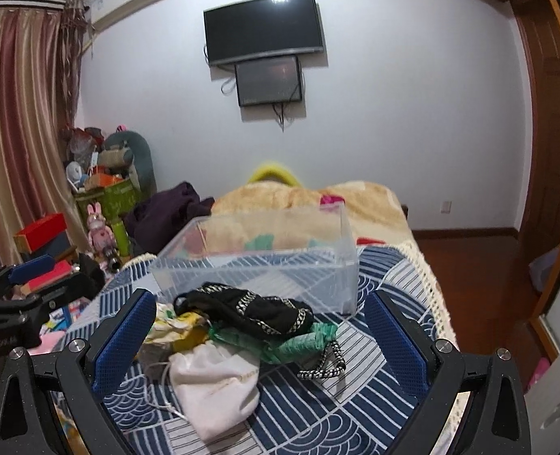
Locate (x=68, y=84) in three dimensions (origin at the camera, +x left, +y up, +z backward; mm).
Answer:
(1733, 1211, -1256)

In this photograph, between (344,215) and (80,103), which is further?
(80,103)

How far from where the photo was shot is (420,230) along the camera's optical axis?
5.343 ft

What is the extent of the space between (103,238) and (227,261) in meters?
0.905

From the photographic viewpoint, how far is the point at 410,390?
69 millimetres

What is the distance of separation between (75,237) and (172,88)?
50.79 inches

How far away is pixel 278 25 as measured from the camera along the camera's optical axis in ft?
3.737

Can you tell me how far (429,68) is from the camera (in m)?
1.162

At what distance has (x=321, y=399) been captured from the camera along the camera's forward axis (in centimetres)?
18.1

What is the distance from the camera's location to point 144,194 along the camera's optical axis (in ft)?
5.368

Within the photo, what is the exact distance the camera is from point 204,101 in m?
1.458

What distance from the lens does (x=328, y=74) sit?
51.18 inches

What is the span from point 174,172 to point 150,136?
1.108ft

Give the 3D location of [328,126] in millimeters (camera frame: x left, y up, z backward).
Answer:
(-310, 620, -1442)

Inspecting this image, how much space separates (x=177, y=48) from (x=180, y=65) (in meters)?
0.141

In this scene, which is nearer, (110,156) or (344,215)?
(344,215)

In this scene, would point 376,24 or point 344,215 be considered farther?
point 376,24
